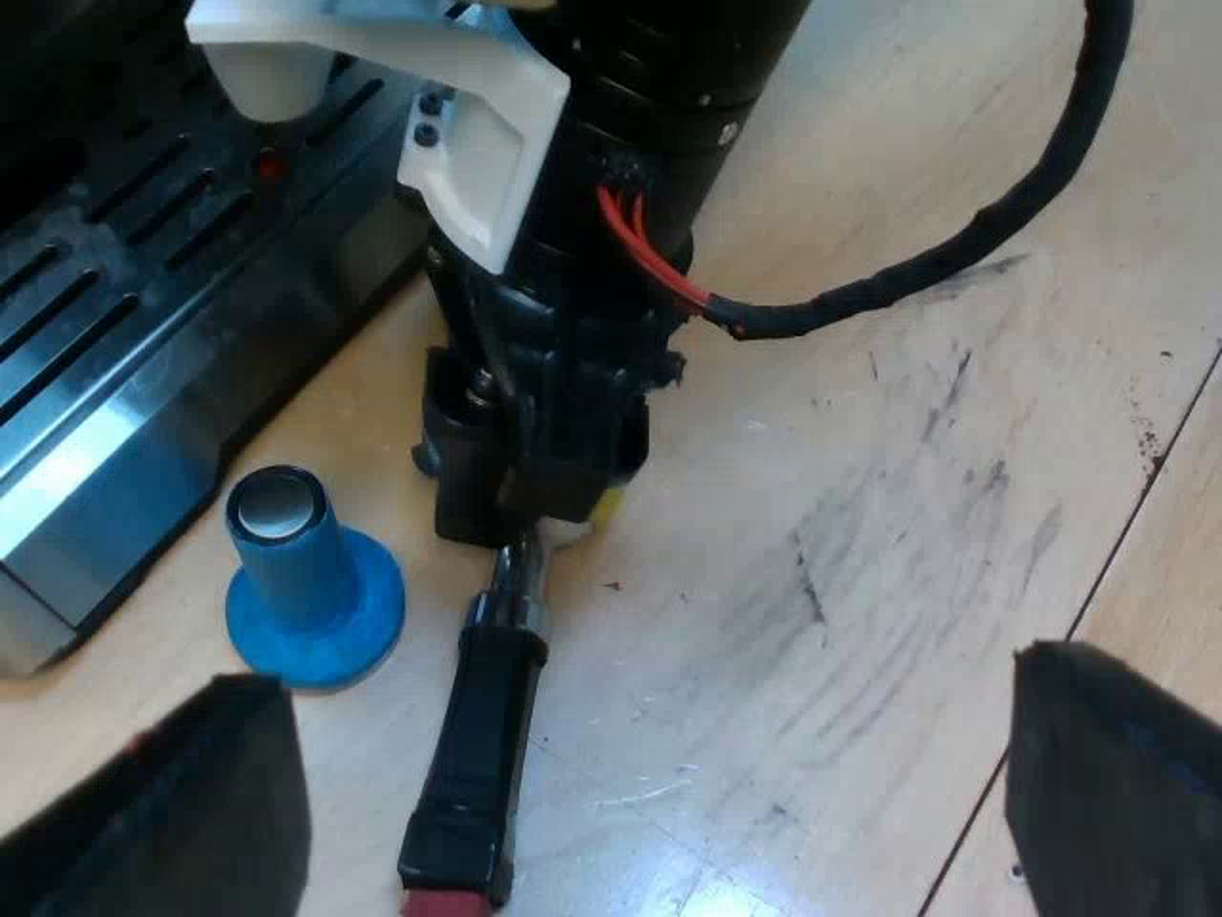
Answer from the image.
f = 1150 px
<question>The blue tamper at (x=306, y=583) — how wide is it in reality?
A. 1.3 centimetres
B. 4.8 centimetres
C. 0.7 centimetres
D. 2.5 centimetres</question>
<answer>B</answer>
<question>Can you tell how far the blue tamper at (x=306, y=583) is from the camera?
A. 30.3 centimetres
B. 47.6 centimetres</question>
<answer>A</answer>
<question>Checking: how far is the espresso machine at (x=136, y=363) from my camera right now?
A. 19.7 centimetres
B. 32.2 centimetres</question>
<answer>B</answer>
